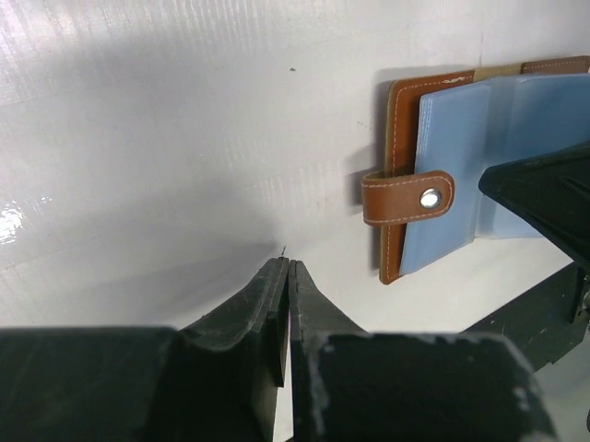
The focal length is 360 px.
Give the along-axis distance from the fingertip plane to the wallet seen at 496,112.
7.0 cm along the approach axis.
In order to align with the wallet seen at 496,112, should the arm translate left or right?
Confirmed: right.
